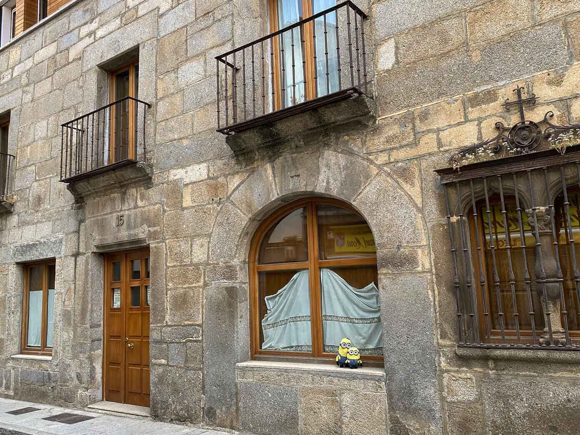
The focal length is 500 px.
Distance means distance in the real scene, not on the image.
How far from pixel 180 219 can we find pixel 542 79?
4.06 metres

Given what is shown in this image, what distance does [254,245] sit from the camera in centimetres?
556

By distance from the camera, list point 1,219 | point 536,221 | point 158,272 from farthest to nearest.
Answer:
point 1,219 > point 158,272 > point 536,221

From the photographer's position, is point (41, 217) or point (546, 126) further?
point (41, 217)

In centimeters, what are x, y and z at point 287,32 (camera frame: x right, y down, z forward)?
(-2, -209, 561)

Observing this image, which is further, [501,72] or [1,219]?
[1,219]

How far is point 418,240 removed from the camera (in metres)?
4.22

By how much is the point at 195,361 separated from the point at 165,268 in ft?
3.86

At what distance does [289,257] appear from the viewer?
5376 millimetres

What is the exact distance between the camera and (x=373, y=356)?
15.4 feet

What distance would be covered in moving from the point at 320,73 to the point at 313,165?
1021mm

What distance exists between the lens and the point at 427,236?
13.7ft

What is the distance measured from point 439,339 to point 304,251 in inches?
68.6

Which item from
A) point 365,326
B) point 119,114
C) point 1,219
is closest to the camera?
point 365,326

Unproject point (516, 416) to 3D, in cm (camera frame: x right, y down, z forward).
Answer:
(166, 146, 364)

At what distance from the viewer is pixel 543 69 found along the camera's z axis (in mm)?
3808

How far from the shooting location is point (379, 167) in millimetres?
4540

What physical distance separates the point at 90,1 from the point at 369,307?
6476mm

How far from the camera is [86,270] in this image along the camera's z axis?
6.97 m

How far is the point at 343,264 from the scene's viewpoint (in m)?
4.98

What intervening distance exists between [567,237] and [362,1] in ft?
9.47

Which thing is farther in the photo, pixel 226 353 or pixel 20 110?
pixel 20 110

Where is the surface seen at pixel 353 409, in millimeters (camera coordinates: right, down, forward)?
(563, 1708, 4427)
